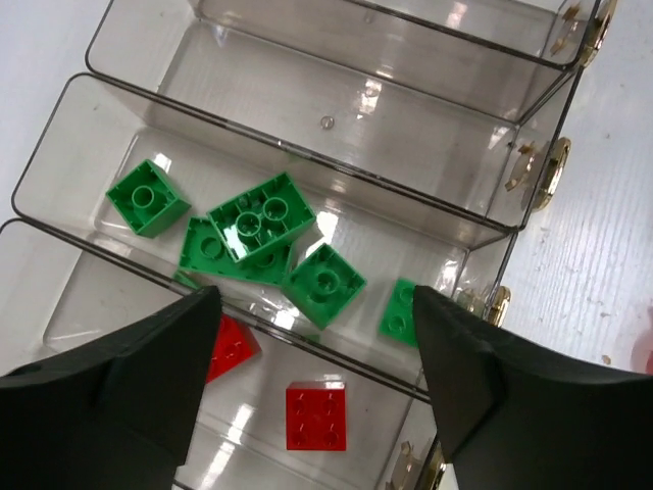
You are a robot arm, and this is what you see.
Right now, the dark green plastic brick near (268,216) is 0.083 m from the gripper tips.
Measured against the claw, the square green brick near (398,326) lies right.
